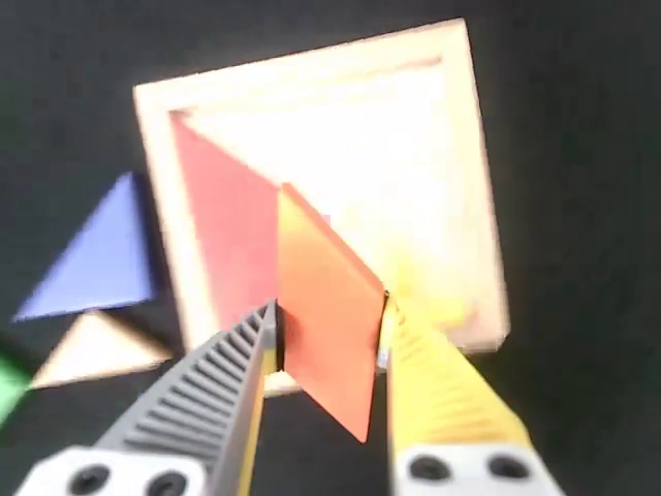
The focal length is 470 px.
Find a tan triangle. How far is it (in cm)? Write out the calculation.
Pixel: (94, 346)
Endpoints: (93, 313), (103, 376)
Span in the image = √((103 - 93)² + (376 - 313)²) = 64 px
True span ≈ 2.5 cm
Depth = focal length · true span / span in the image = 470 · 2.5 / 64 = 18.4 cm
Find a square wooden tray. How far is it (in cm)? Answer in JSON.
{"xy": [470, 155], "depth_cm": 17.4}
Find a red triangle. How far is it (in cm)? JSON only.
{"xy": [222, 221], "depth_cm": 16.8}
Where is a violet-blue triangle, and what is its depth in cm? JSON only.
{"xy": [96, 259], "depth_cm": 16.9}
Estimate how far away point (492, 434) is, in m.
0.082
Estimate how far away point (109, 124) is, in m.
0.166
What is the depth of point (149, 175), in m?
0.170
